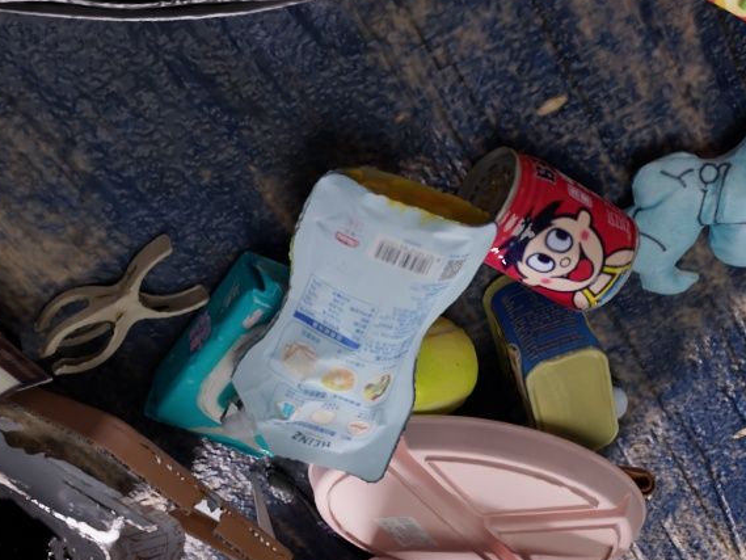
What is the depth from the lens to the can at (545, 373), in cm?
76.5
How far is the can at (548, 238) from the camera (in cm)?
69.7
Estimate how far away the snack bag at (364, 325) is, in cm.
67.8
